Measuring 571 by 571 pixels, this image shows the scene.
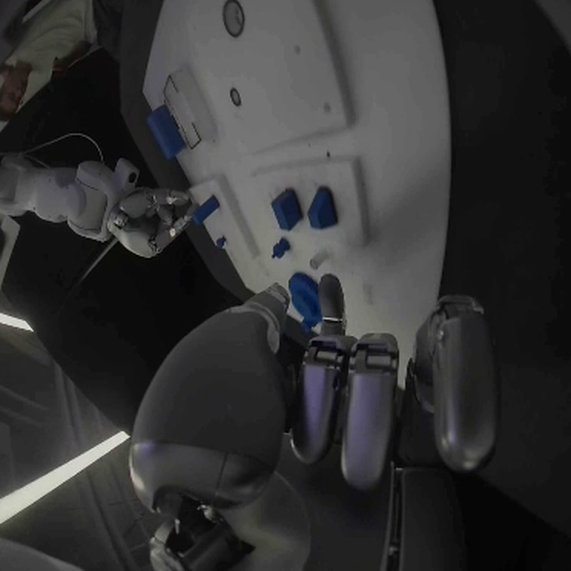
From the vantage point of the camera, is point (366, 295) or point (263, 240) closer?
point (366, 295)

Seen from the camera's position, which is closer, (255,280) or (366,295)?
(366,295)

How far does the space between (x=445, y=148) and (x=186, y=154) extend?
1.072ft

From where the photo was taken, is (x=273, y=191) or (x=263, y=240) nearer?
(x=273, y=191)

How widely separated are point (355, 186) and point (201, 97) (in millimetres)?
176

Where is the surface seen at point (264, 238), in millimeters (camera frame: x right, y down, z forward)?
(-26, -47, 258)

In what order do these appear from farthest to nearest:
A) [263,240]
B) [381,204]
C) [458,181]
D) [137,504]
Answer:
[137,504], [263,240], [381,204], [458,181]

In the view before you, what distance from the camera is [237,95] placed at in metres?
0.136

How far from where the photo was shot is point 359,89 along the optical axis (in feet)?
0.287

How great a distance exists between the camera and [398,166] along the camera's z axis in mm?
98

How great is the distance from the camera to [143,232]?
11.25 inches

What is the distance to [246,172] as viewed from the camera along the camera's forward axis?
0.204m

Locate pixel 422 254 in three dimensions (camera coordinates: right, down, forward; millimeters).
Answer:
(86, -18, 114)

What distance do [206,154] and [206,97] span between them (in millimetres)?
72

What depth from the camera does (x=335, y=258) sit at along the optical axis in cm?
18.2

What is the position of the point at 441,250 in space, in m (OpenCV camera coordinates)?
(0.092, -0.019, 0.103)

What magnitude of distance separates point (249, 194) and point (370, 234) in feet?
0.464

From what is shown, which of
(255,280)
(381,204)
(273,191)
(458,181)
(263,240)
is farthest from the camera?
(255,280)

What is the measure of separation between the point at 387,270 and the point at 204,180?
10.65 inches

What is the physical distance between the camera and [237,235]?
0.284 m

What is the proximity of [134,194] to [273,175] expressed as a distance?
0.842ft

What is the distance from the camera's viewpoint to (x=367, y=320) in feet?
0.649

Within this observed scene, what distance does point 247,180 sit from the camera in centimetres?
19.4
